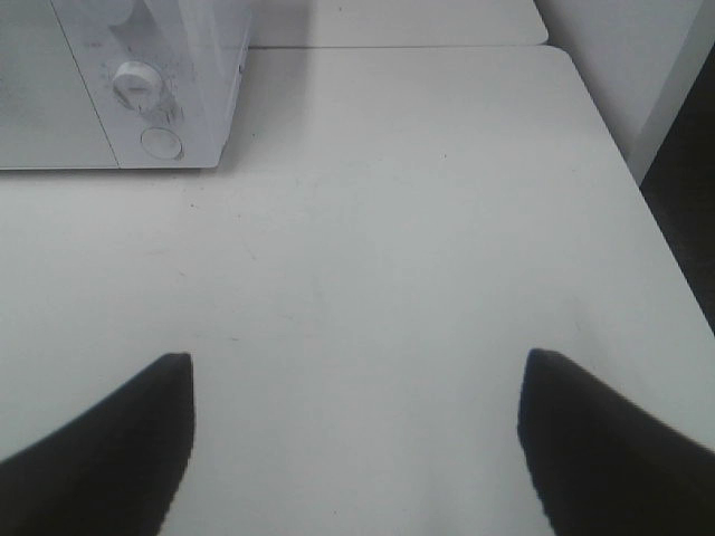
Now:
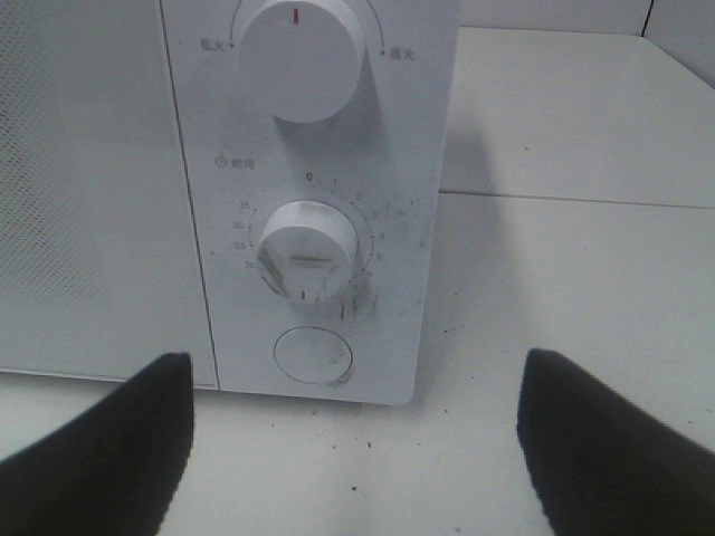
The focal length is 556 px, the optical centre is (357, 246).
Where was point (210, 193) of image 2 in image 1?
[85, 61]
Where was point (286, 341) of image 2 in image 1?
[145, 136]
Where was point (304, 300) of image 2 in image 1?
[141, 110]
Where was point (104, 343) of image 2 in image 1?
[52, 147]
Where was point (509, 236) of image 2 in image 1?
[309, 75]
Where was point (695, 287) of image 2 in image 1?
[410, 97]
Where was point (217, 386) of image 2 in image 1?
[117, 166]
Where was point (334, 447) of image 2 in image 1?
[183, 191]
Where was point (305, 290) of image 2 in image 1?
[140, 105]
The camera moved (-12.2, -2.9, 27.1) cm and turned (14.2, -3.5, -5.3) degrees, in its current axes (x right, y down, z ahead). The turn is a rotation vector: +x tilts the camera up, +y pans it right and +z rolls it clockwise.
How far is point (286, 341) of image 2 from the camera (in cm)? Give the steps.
In image 1: (145, 136)
Lens distortion: small
Without the rotation = (145, 136) rotated by (-14.2, 3.5, 5.3) degrees = (191, 259)
Parallax in x = 191 - 286 = -95 px
Pixels from centre = 191 - 357 = -166 px
Depth = (focal length · move right - pixels from centre · move ahead) / parallax = (556 · (-12.2) - (-166) · 27.1) / (-95) = (-6783.2 - (-4498.6)) / (-95) = -2284.6 / (-95) = 24.0 cm
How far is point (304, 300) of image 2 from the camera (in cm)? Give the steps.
In image 1: (141, 110)
Lens distortion: small
Without the rotation = (141, 110) rotated by (-14.2, 3.5, 5.3) degrees = (192, 235)
Parallax in x = 192 - 304 = -112 px
Pixels from centre = 192 - 357 = -165 px
Depth = (focal length · move right - pixels from centre · move ahead) / parallax = (556 · (-12.2) - (-165) · 27.1) / (-112) = (-6783.2 - (-4471.5)) / (-112) = -2311.7 / (-112) = 20.6 cm
